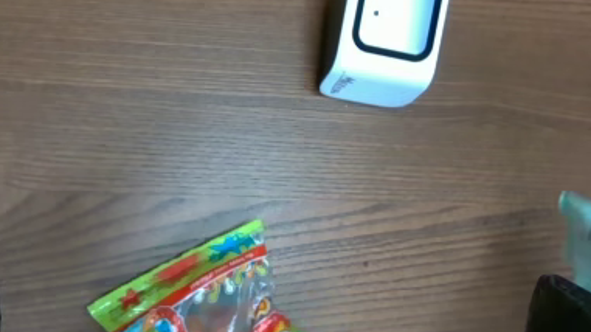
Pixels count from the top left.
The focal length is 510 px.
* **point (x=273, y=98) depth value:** 0.45 metres
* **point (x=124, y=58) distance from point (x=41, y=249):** 0.17 metres
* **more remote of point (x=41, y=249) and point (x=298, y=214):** Point (x=298, y=214)
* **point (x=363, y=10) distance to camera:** 0.41 metres
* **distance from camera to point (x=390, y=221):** 0.46 metres
